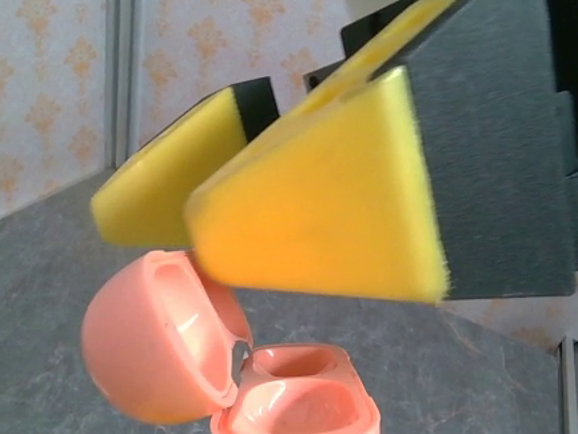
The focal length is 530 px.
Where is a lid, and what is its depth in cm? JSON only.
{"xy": [166, 331], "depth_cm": 5.6}
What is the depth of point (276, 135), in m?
0.081
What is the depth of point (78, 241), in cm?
65.0
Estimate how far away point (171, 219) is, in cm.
16.5
